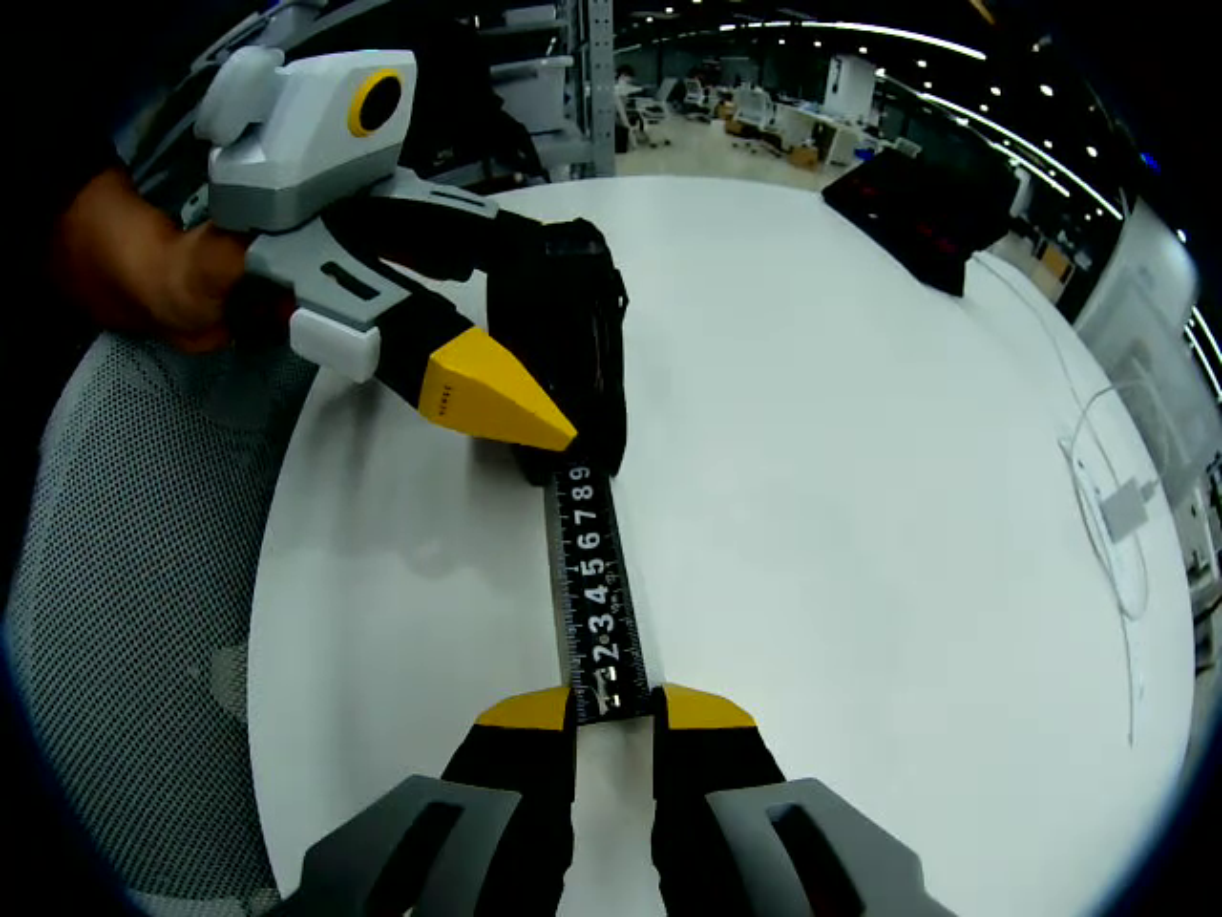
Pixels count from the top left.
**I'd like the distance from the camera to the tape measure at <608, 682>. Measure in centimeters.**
10.6

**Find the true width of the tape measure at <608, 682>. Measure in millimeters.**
23

